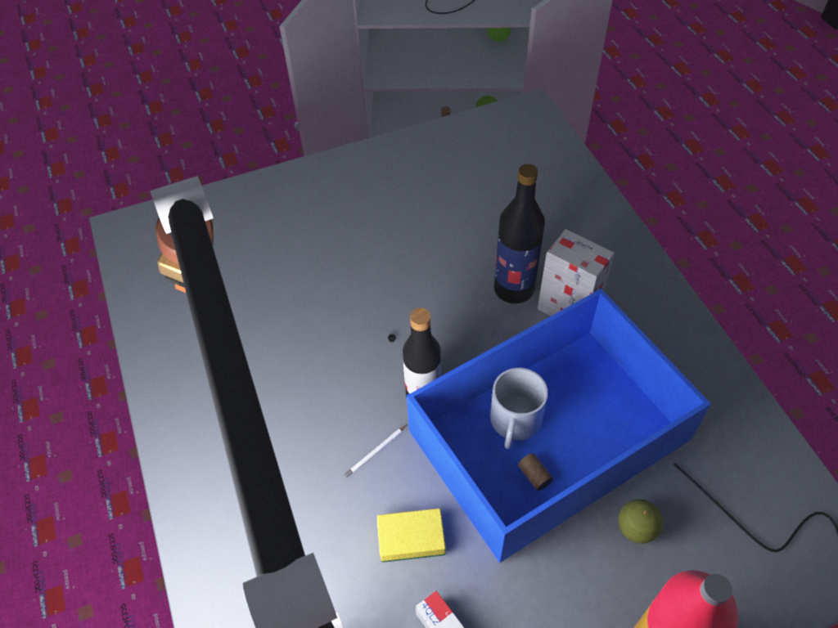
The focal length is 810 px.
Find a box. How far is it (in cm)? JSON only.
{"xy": [573, 271], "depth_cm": 134.0}
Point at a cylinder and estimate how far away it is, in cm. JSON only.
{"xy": [535, 472], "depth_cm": 125.8}
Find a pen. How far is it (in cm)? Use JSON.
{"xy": [374, 451], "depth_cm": 131.4}
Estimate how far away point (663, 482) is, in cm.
128.0
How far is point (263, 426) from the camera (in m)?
0.754
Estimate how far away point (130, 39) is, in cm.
322.0
